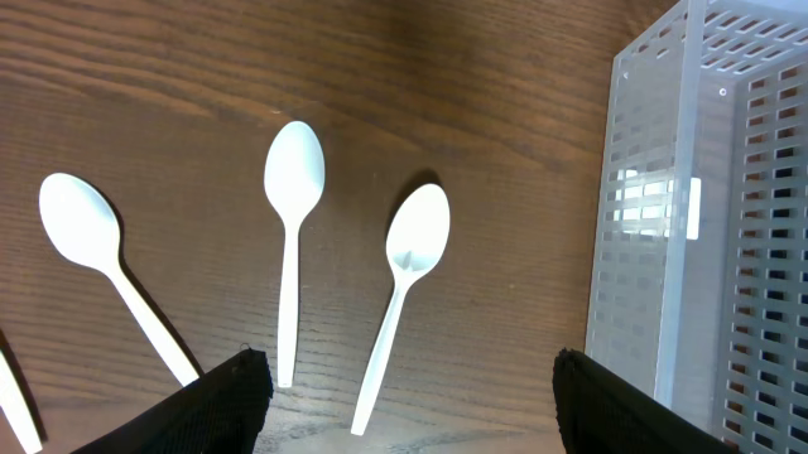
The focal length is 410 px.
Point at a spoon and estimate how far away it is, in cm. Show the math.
Pixel: (77, 213)
Edge pixels: (52, 175), (160, 356)
Apparent size = sqrt((160 - 52)**2 + (356 - 175)**2) = 211 px
Real size ~ 12.8 cm
Distance from the camera = focal length * real size / apparent size = 410 * 12.8 / 211 = 24.9 cm
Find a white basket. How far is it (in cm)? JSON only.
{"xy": [697, 329], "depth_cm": 30.0}
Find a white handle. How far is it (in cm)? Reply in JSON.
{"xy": [153, 327], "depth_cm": 25.0}
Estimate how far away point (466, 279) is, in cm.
27.9
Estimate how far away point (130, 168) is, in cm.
25.2
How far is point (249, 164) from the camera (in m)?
0.262
